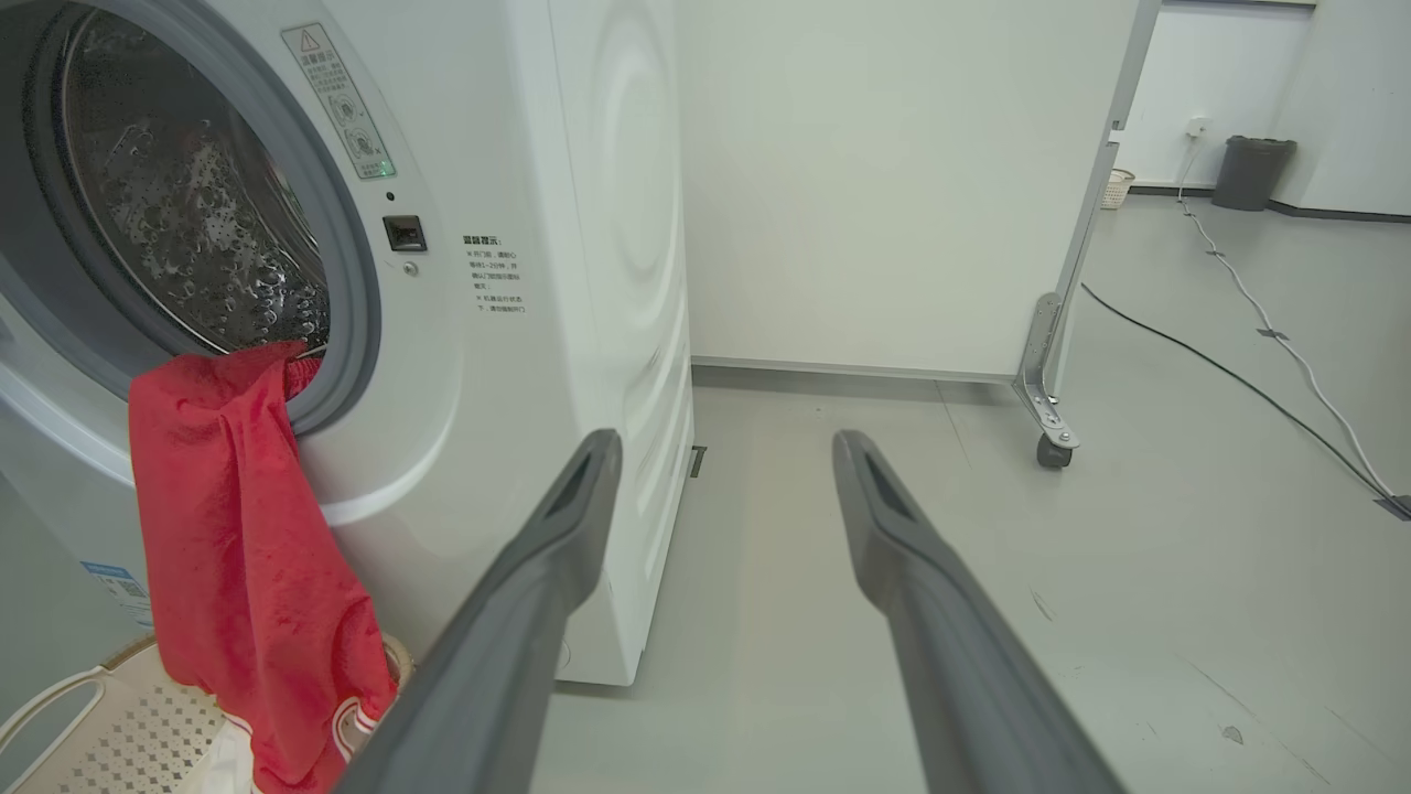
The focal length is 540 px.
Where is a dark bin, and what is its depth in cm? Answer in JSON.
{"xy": [1257, 156], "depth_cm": 359.5}
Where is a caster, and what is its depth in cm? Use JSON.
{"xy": [1055, 455], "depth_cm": 81.1}
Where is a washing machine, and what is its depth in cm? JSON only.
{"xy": [365, 178], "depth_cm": 31.1}
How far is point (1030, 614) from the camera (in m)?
0.61
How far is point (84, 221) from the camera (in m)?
0.41
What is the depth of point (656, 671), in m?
0.59
